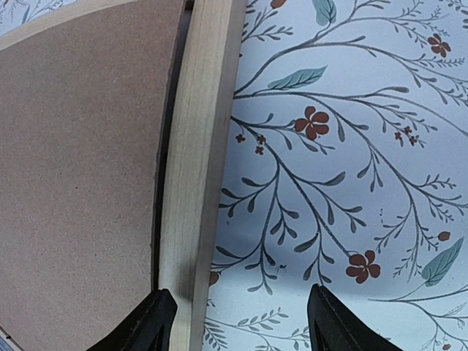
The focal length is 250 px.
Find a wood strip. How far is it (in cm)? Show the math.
Position in the image: (205, 91)
Edges: (166, 169), (221, 177)
Apparent size = √((221 − 166)² + (177 − 169)²) = 56 px
Physical size ≈ 2.6 cm
Distance from the camera = focal length × physical size / apparent size = 250 × 2.6 / 56 = 11.6 cm
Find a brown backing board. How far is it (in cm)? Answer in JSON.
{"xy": [83, 87], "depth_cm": 12.2}
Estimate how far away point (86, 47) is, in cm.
12.2
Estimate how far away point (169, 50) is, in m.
0.112
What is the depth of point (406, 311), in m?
0.102
